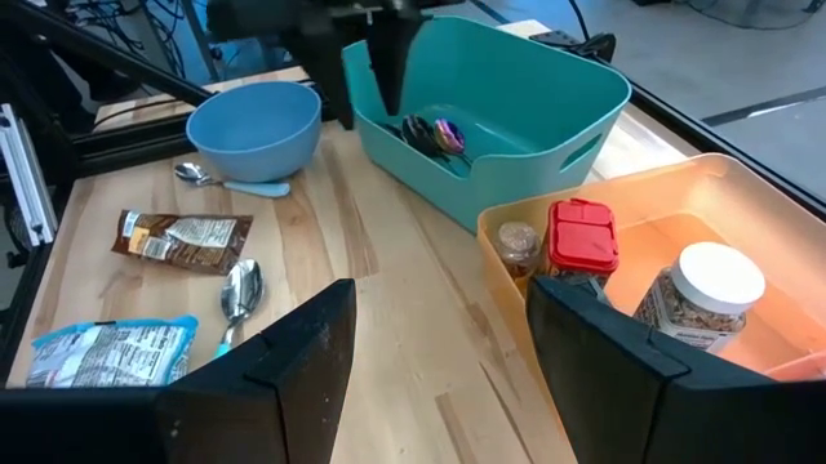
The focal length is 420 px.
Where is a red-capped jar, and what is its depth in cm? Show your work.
Location: (581, 251)
Edge pixels: (544, 239), (617, 252)
Size in the image = √((617 - 544)² + (252 - 239)²) = 74 px
Real size ≈ 5.0 cm
Depth = focal length × real size / size in the image = 420 × 5.0 / 74 = 28.4 cm
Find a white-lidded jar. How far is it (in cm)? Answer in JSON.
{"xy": [704, 291], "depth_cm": 23.8}
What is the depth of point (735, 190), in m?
0.387
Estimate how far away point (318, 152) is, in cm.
53.3
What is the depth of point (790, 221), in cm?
35.4
